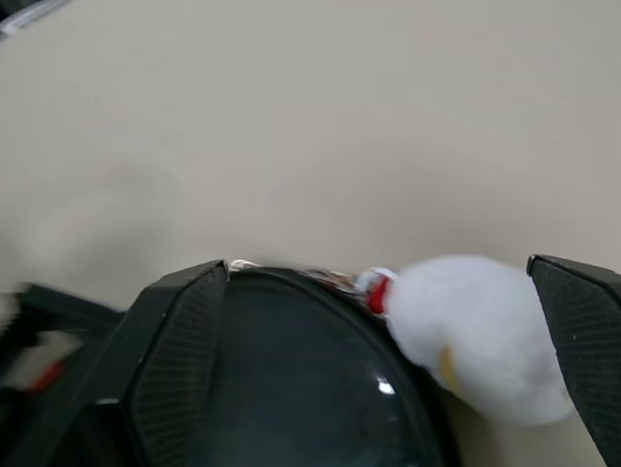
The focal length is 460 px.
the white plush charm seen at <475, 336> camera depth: 12.7 cm
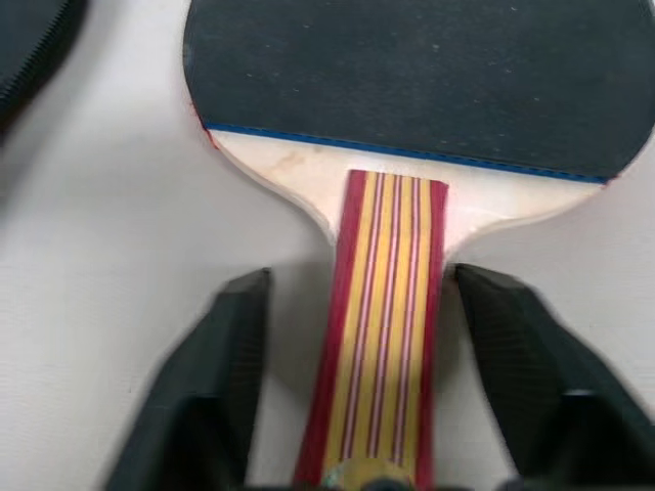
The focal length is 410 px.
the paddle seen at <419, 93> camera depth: 11.6 cm
